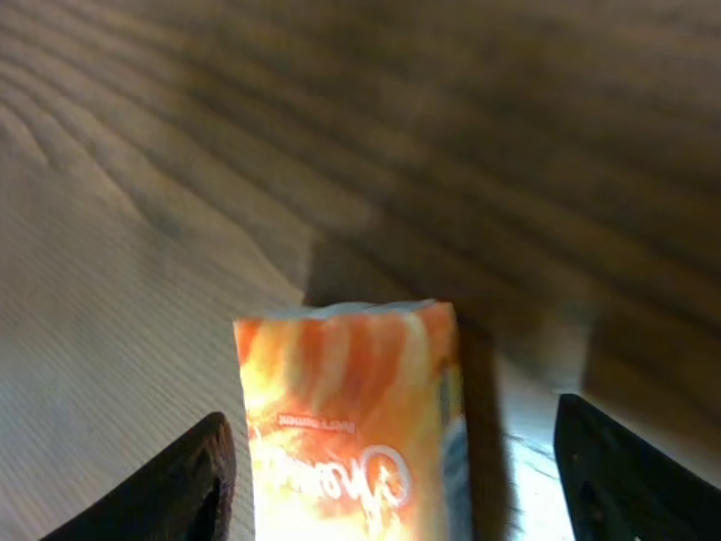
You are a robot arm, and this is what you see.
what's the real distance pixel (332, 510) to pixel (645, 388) 2.7 inches
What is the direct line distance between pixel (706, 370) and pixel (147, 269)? 6.8 inches
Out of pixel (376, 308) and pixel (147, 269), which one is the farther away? Pixel (147, 269)
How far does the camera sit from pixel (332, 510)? 4.0 inches
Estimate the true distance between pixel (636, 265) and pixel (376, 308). 2.1 inches
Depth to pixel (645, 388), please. 3.8 inches
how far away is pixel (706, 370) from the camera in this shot 3.5 inches
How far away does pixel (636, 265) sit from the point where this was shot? 3.8 inches
